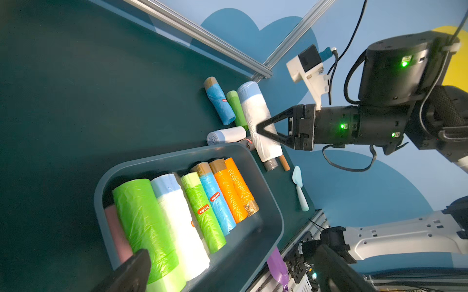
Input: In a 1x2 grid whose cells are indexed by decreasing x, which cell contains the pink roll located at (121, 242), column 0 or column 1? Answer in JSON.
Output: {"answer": "column 1"}
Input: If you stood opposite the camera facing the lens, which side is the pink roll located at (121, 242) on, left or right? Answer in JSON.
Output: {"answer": "right"}
